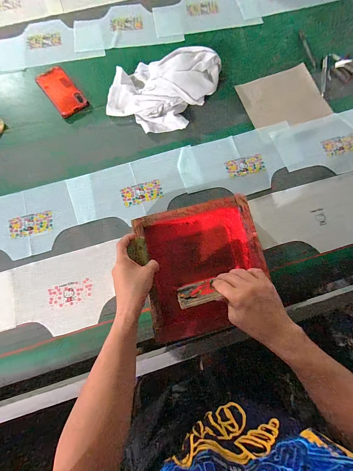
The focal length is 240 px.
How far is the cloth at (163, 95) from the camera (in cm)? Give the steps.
Edge pixels: (106, 110), (219, 77)
Actual size across the line of sight ≈ 31.4 cm
Apparent size = sqrt((219 - 106)^2 + (110 - 77)^2) = 118 px
Depth = focal length * actual size / apparent size = 240 * 31.4 / 118 = 63.9 cm
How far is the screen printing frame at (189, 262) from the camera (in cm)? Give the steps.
Edge pixels: (181, 208), (218, 331)
Actual size across the line of sight ≈ 27.8 cm
Apparent size = sqrt((218 - 181)^2 + (331 - 208)^2) = 128 px
Depth = focal length * actual size / apparent size = 240 * 27.8 / 128 = 52.1 cm
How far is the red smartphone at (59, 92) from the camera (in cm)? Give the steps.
Edge pixels: (47, 71), (78, 112)
Actual size across the line of sight ≈ 14.2 cm
Apparent size = sqrt((78 - 47)^2 + (112 - 71)^2) = 51 px
Depth = focal length * actual size / apparent size = 240 * 14.2 / 51 = 66.8 cm
